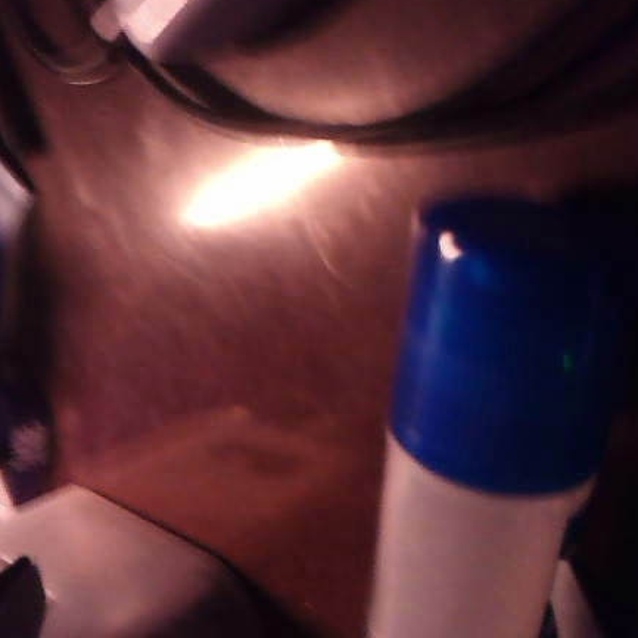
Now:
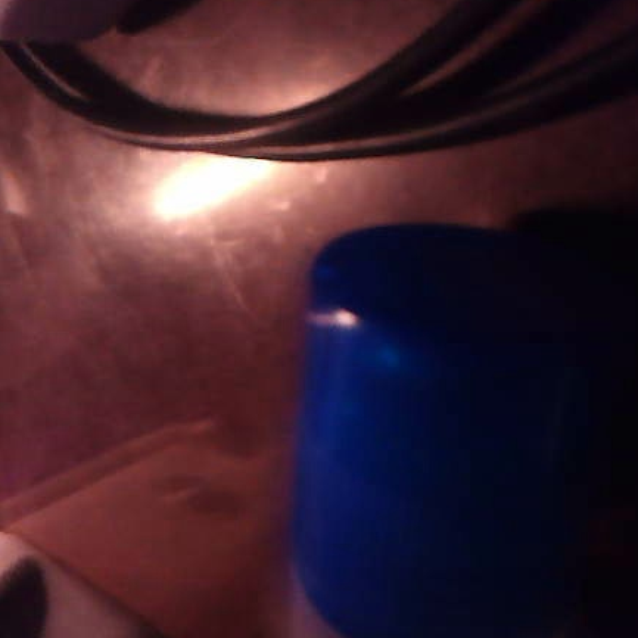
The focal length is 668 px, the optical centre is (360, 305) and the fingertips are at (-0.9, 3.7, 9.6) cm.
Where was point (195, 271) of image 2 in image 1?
[292, 247]
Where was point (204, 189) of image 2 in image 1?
[307, 179]
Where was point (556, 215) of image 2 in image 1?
[594, 193]
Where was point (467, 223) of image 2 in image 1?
[524, 200]
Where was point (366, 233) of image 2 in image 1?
[451, 205]
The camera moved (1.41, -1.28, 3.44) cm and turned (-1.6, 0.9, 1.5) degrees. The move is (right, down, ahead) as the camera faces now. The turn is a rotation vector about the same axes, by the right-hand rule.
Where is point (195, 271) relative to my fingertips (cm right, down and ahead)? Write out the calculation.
In image 1: (292, 247)
Lens distortion: small
Without the rotation = (292, 247) rotated by (1.6, -0.9, -1.5) degrees = (279, 230)
Disparity in x = 279 - 195 = 84 px
Pixels from centre = 279 - 360 = -81 px
Depth = (focal length * move right - pixels from centre * move ahead) / disparity = (668 * 1.41 - (-81) * 3.44) / 84 = (941.88 - (-278.64)) / 84 = 1220.52 / 84 = 14.5 cm
Right of the camera = (x - centre x) * depth / focal length = (195 - 360) * 14.5 / 668 = -3.6 cm
Down from the camera = (y - centre y) * depth / focal length = (271 - 305) * 14.5 / 668 = -0.7 cm
Offset = (right, down, depth) - fingertips = (-3.6, -0.7, 14.5) - (-0.9, 3.7, 9.6) = (-2.7, -4.4, 4.9) cm
Between the fingers? no
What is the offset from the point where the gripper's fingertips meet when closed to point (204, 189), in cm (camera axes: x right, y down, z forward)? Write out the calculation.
In image 1: (307, 179)
Lens distortion: small
Without the rotation = (307, 179) rotated by (1.6, -0.9, -1.5) degrees = (293, 161)
Disparity in x = 293 - 204 = 89 px
Pixels from centre = 293 - 360 = -67 px
Depth = (focal length * move right - pixels from centre * move ahead) / disparity = (668 * 1.41 - (-67) * 3.44) / 89 = (941.88 - (-230.48)) / 89 = 1172.36 / 89 = 13.2 cm
Right of the camera = (x - centre x) * depth / focal length = (204 - 360) * 13.2 / 668 = -3.1 cm
Down from the camera = (y - centre y) * depth / focal length = (189 - 305) * 13.2 / 668 = -2.3 cm
Offset = (right, down, depth) - fingertips = (-3.1, -2.3, 13.2) - (-0.9, 3.7, 9.6) = (-2.2, -6.0, 3.6) cm
Between the fingers? no
